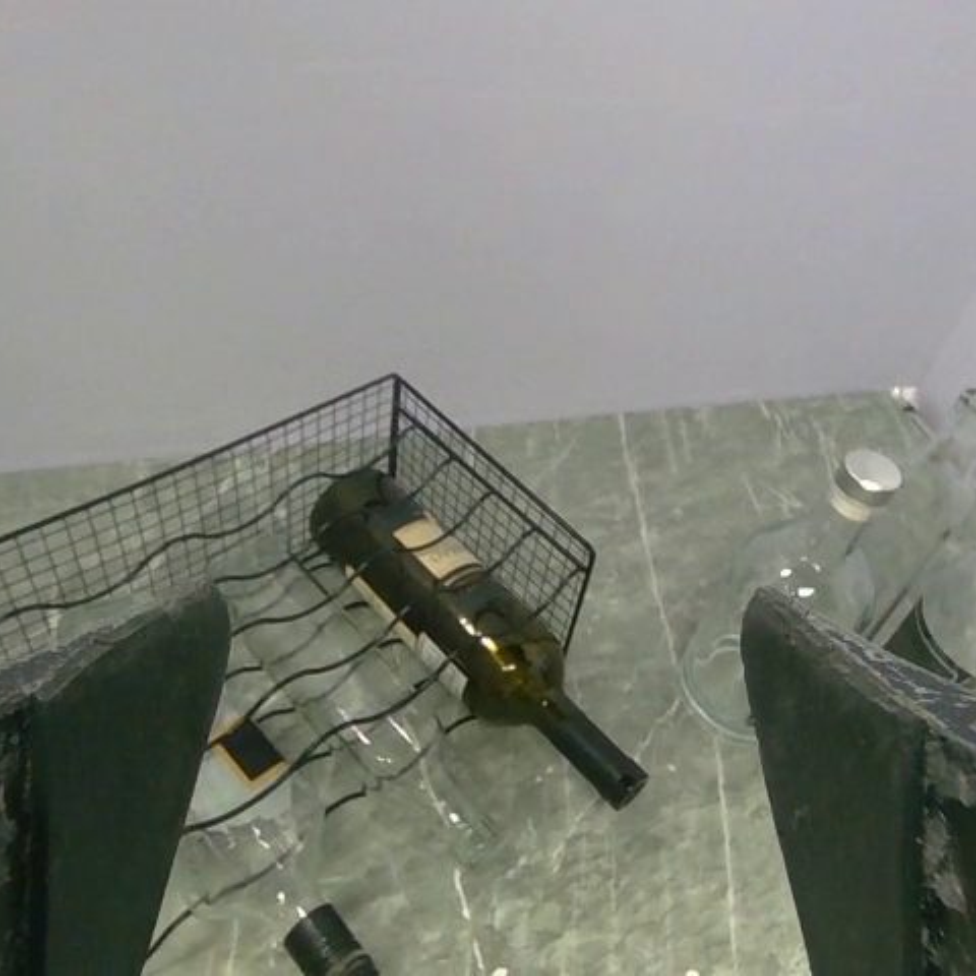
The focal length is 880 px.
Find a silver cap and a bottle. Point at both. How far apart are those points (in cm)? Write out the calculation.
Silver cap: pixel (871, 478), depth ≈ 47.9 cm
Bottle: pixel (464, 619), depth ≈ 56.4 cm
Difference across the image ≈ 24.4 cm
Depth difference = 56.4 - 47.9 = 8.5 cm
Straight-line distance = √(difference across the image² + depth difference²) = √(24.4² + 8.5²) = 25.8 cm
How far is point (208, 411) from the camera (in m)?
0.72
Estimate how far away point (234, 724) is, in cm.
50.1
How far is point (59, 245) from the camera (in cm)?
58.7
